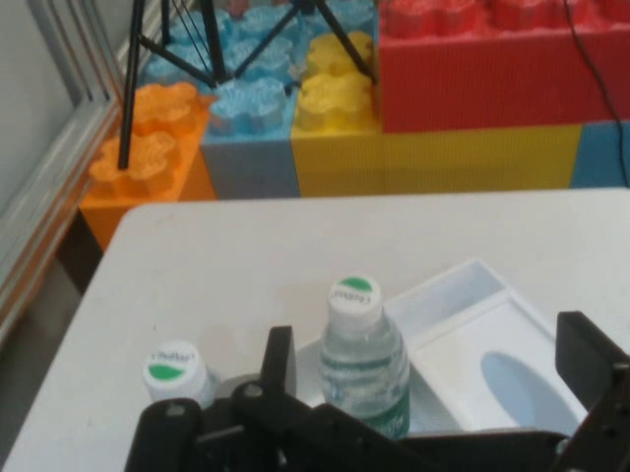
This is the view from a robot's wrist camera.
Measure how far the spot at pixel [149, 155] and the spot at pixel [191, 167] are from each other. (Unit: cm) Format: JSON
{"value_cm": 6.8}
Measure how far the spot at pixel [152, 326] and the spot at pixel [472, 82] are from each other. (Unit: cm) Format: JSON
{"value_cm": 57.3}
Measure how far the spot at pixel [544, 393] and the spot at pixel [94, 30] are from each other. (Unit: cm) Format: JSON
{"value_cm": 86.8}
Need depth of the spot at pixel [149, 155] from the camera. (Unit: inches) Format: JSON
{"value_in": 35.6}
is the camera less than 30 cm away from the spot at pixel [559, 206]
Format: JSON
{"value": false}
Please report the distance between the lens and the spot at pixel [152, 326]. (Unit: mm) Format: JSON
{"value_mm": 585}
